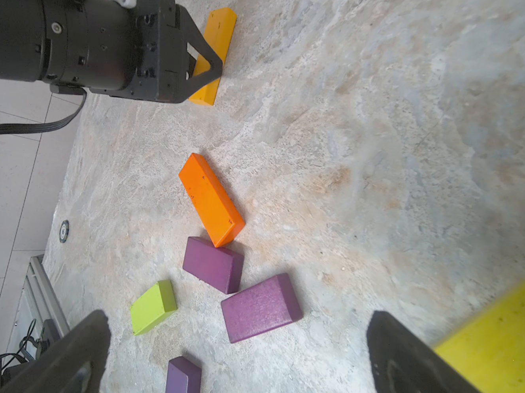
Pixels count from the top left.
How long is the orange block at [222, 221] in reality in mm? Answer in JSON.
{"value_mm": 91}

Estimate the distance from the camera to the green block at [153, 306]. I need it in mm. Answer in JSON.
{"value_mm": 273}

quick check: the purple block at [264, 308] or the orange block at [222, 221] closer to cam? Answer in JSON.
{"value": "purple block"}

